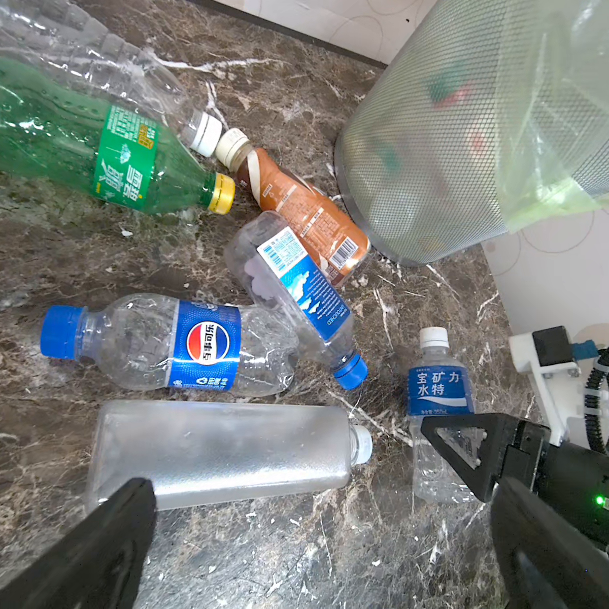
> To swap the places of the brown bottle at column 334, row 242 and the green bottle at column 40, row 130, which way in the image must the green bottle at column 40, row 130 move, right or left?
Right
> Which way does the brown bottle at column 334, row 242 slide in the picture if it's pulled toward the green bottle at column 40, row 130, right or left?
Left
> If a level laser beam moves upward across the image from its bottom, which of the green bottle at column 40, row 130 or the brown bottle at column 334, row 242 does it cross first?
The brown bottle
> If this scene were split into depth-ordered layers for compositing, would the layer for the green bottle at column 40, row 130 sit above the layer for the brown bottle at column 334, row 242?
Yes
